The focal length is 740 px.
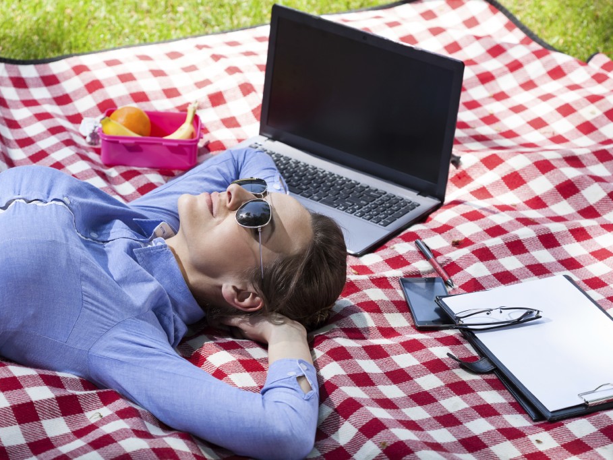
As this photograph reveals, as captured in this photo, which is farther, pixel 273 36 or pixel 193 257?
pixel 273 36

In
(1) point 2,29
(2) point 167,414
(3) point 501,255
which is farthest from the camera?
(1) point 2,29

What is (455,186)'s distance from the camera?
11.3ft

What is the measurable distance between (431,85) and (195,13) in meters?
2.76

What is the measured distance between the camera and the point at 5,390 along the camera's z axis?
1.96m

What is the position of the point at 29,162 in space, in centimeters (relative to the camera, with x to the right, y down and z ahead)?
(-123, -30, 330)

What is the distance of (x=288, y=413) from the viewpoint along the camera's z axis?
75.6 inches

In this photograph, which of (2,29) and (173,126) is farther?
(2,29)

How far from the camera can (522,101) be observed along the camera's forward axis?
13.5 ft

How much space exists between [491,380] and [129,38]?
364cm

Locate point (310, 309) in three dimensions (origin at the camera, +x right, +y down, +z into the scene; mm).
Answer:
(13, 250, 2342)

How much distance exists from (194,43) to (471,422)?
3.00 meters

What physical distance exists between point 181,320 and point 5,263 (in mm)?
554

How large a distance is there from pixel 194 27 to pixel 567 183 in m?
2.94

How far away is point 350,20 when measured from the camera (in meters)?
4.57

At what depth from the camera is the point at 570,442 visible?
209 centimetres

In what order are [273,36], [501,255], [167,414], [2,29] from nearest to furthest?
[167,414], [501,255], [273,36], [2,29]

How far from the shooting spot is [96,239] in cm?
232

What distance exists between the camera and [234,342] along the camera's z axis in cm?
236

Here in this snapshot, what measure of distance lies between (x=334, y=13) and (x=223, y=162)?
1995 millimetres

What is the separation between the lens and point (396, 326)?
2584 millimetres

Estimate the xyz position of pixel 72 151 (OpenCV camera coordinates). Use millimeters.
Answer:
(-1062, -356, 3374)

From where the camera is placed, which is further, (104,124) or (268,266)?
(104,124)
